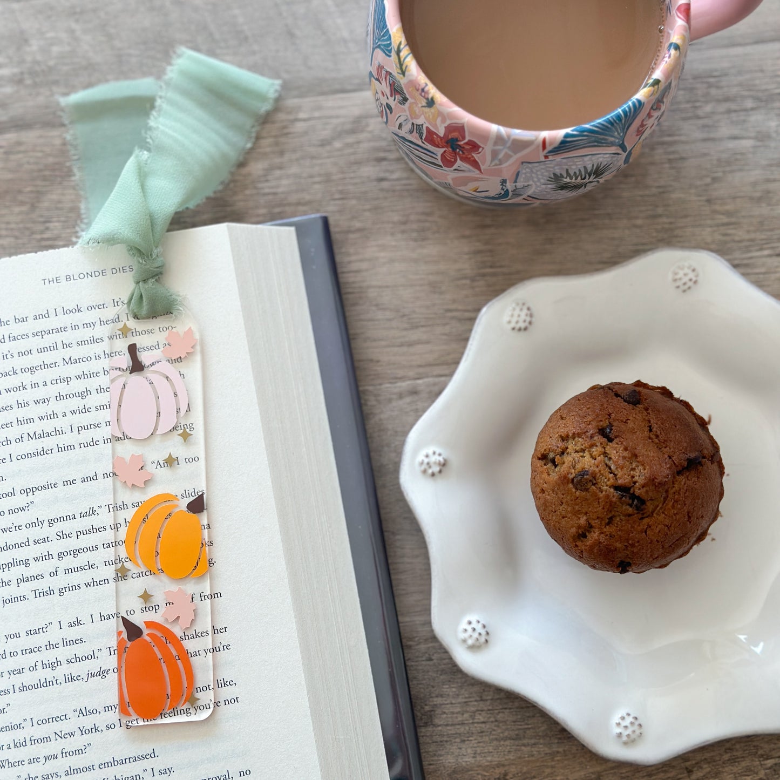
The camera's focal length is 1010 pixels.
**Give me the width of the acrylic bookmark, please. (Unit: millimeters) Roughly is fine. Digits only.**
30

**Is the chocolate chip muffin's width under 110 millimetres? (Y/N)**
Y

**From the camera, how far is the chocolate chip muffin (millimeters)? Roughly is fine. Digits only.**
301

